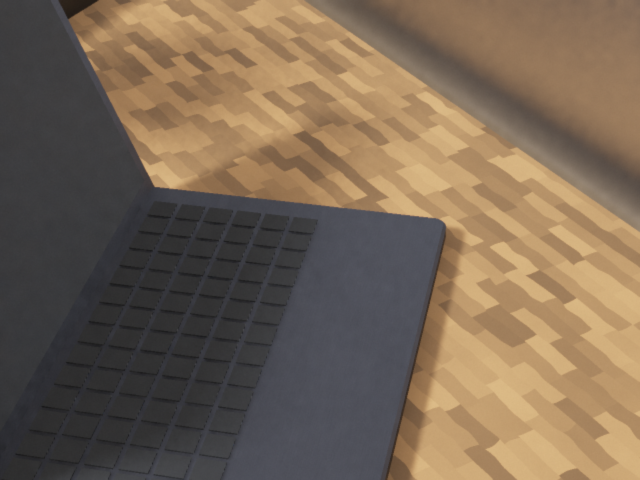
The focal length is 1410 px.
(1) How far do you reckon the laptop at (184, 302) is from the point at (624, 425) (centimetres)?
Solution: Around 26.7 centimetres.
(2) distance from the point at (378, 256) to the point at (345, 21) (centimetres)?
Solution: 38.8 centimetres
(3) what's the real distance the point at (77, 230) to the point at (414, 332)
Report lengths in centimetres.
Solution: It's about 21.3 centimetres.
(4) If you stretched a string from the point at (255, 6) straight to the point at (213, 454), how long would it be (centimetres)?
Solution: I get 55.7 centimetres.
